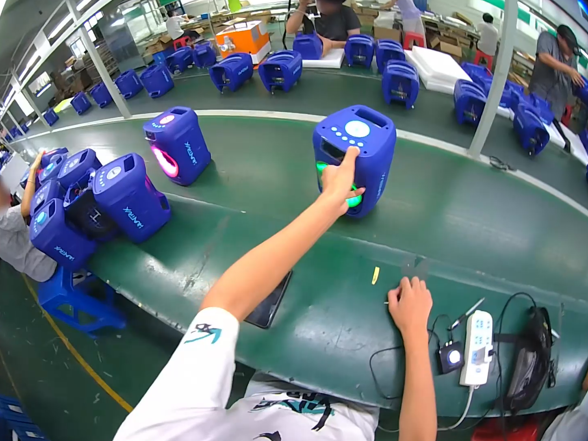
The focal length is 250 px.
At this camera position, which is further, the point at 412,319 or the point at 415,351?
the point at 412,319

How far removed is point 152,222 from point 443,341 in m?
0.892

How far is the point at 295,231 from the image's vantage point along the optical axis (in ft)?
1.376

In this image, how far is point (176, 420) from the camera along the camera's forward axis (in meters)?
0.159

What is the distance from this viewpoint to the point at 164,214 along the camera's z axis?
0.740m

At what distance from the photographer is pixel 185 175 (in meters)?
0.817

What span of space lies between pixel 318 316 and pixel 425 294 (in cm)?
26.1

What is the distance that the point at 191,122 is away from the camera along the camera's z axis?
75.1cm

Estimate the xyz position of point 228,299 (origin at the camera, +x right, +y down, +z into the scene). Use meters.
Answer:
(-0.096, 0.117, 0.348)

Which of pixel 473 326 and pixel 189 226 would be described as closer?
pixel 473 326

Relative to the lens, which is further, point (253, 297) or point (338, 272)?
point (338, 272)

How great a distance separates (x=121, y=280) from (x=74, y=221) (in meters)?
0.332

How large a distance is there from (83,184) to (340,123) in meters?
0.857

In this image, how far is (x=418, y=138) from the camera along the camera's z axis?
882mm

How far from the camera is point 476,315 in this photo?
18.58 inches

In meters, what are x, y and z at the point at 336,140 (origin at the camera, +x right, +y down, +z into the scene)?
(0.089, -0.165, 0.496)

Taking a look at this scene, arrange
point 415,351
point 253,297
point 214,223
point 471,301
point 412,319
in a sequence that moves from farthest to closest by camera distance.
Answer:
1. point 214,223
2. point 471,301
3. point 412,319
4. point 415,351
5. point 253,297

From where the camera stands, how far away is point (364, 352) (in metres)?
0.487

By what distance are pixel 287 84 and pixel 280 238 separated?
1044mm

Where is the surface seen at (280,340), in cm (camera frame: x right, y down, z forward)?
(-2.7, 27.6, 52.7)

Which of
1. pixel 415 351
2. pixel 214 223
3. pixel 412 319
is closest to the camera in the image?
pixel 415 351

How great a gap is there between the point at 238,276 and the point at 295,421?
1.056 ft

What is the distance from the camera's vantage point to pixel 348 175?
0.450 metres
